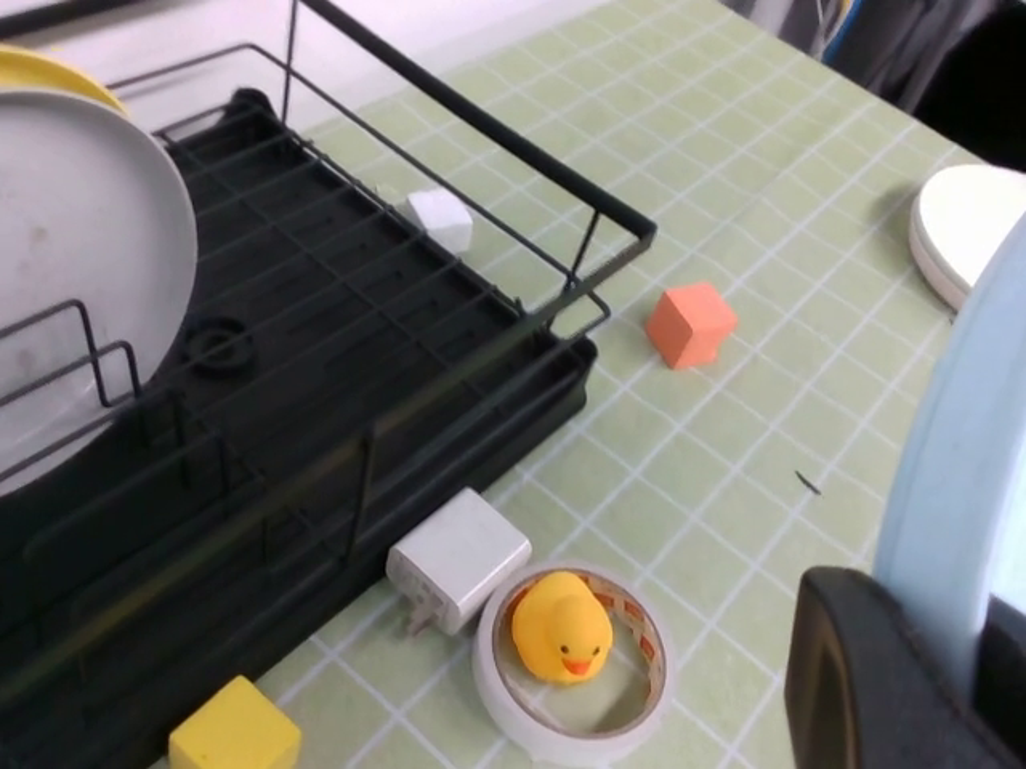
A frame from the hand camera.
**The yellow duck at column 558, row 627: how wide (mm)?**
48

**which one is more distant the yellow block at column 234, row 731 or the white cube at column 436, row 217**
white cube

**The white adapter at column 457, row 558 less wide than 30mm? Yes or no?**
No.

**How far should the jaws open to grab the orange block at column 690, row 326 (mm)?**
52

